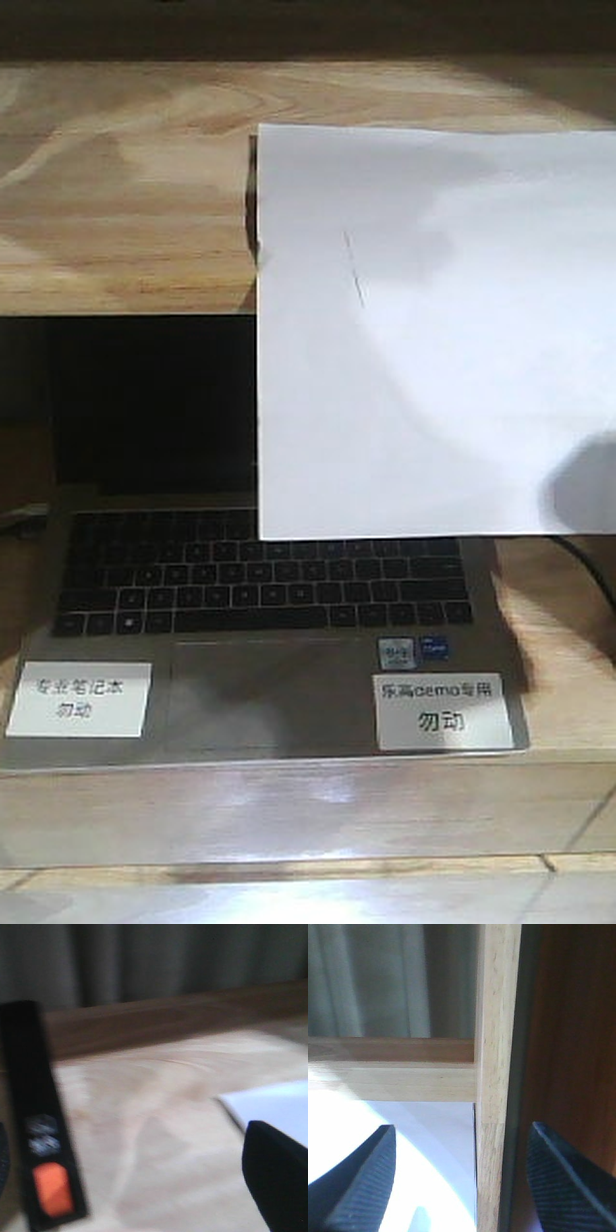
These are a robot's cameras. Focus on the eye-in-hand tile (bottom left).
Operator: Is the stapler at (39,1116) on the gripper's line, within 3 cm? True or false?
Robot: false
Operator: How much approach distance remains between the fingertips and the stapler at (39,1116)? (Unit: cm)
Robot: Close to 7.2 cm.
